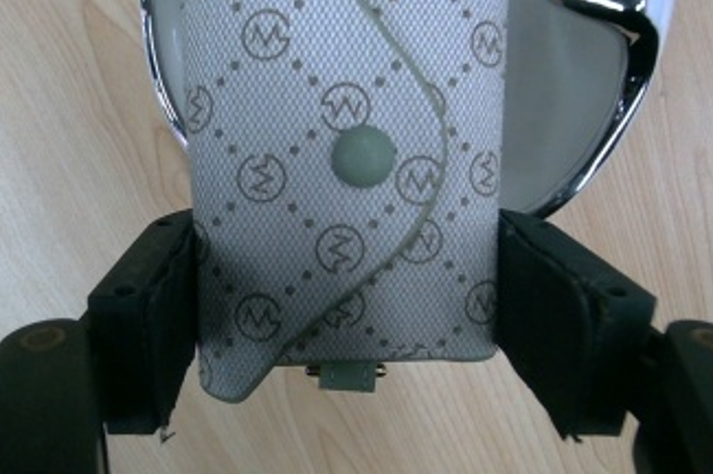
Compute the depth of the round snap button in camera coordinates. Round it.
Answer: 8 cm
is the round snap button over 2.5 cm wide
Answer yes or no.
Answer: No
